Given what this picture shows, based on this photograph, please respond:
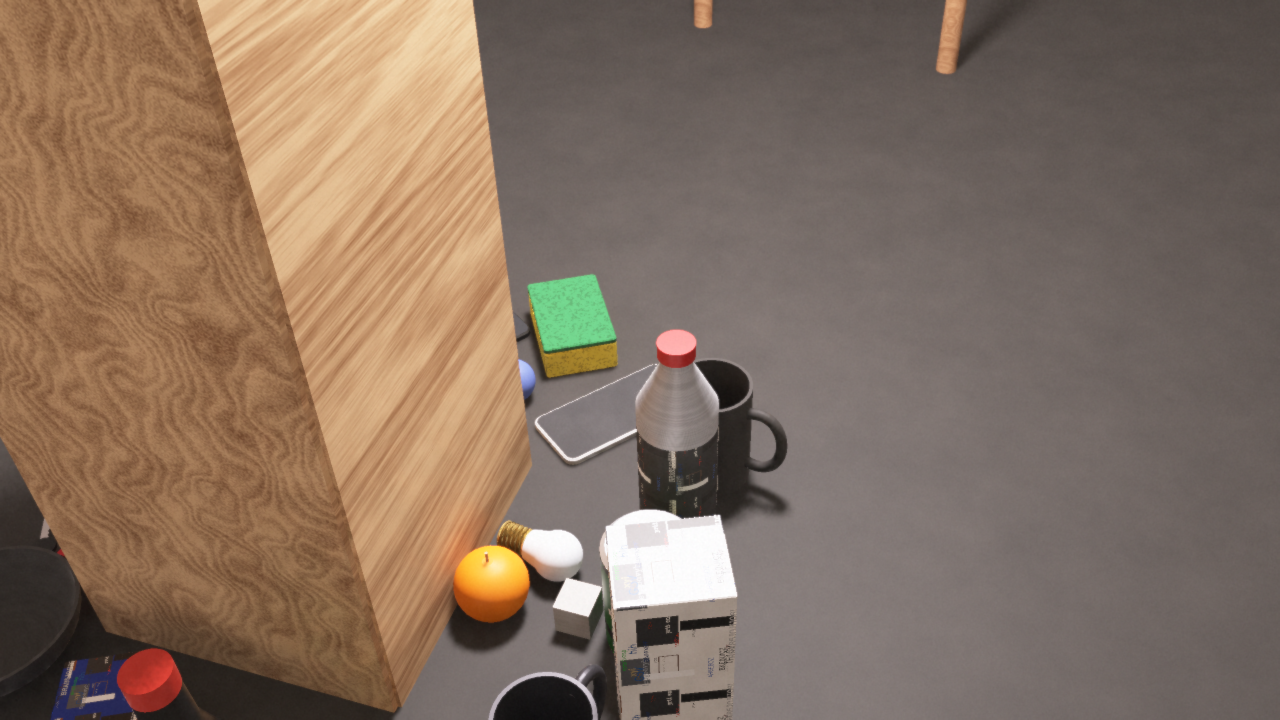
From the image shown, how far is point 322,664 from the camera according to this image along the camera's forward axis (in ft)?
2.845

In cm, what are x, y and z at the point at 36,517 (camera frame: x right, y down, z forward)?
(-54.5, 14.2, 104.4)

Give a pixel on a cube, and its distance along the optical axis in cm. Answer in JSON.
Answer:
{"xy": [578, 608], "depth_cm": 91.3}

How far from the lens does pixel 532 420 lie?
1.122 meters

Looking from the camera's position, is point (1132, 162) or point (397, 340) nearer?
point (397, 340)

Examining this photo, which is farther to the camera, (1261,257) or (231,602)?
(1261,257)

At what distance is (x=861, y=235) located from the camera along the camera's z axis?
1.343 m

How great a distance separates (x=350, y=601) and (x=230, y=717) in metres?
0.177

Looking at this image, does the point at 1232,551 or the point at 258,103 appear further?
the point at 1232,551

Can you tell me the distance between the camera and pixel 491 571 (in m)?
0.912

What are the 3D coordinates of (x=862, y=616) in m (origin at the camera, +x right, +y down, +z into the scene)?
(0.180, 0.207, 0.936)

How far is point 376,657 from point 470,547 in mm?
148

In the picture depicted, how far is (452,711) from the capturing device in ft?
2.887

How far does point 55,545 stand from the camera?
101.4 cm

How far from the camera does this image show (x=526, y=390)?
1.121 metres

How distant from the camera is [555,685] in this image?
78.6cm

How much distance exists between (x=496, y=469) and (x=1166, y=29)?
1309mm

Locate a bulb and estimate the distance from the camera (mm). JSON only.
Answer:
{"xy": [543, 550], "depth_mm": 949}

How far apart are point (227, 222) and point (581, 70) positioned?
1.147m
